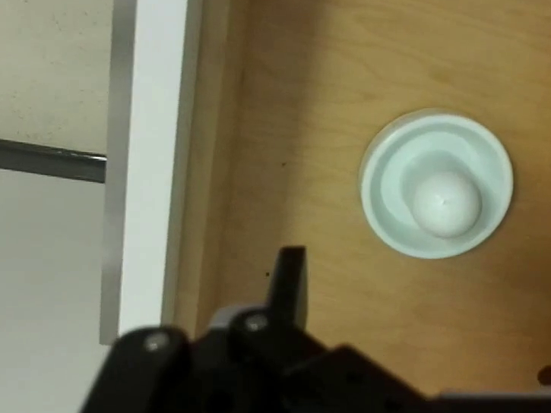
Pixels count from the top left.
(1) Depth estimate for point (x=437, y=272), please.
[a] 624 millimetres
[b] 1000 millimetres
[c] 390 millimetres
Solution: [c]
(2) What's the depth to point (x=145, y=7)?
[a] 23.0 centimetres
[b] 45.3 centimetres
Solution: [a]
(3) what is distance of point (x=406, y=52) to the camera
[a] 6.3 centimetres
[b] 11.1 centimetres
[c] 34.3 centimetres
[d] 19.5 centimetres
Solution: [c]
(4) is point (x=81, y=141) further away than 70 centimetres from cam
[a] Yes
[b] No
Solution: [a]
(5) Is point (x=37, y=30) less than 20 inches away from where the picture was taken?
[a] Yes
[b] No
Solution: [b]
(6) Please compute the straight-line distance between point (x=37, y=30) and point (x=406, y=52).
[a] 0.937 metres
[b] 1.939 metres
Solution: [a]
